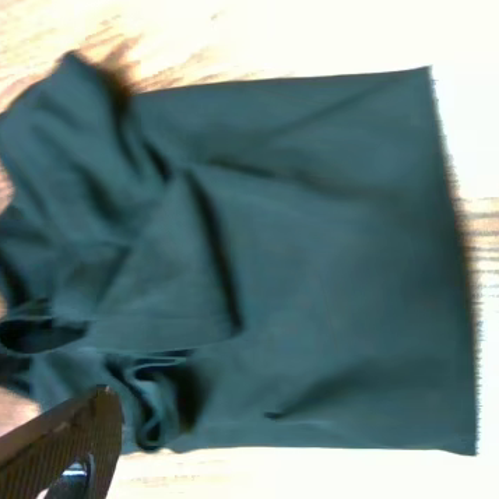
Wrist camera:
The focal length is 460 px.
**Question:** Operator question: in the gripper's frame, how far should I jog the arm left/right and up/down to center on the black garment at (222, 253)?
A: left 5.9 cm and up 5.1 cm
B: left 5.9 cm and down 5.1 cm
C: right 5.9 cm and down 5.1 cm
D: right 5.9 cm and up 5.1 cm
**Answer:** B

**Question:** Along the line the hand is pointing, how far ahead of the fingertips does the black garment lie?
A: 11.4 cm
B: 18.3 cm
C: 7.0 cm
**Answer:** B

